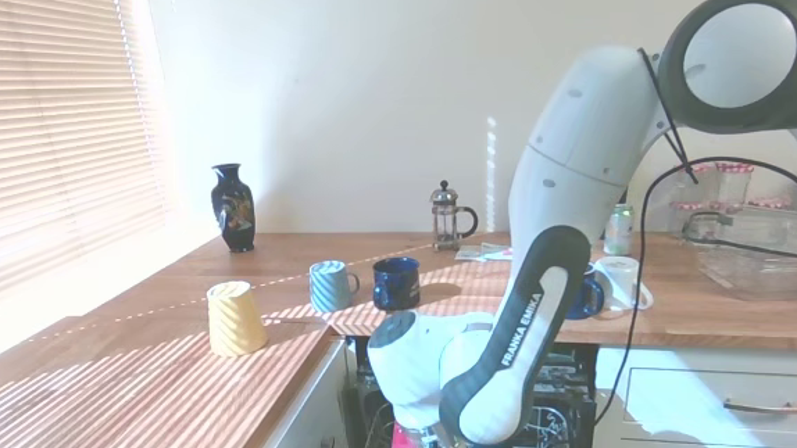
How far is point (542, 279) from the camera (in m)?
0.528
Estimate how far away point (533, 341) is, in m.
0.548
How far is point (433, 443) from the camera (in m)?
0.702
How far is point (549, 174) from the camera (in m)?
0.529
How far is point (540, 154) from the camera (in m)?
0.534
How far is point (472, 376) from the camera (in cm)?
56.9
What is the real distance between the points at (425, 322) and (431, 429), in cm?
14.0
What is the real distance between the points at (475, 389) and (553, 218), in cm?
18.7
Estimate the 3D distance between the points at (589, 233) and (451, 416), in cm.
23.3
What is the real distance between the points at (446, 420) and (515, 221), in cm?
22.5
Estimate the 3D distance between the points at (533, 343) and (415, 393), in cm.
17.7
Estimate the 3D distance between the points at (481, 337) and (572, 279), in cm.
14.5
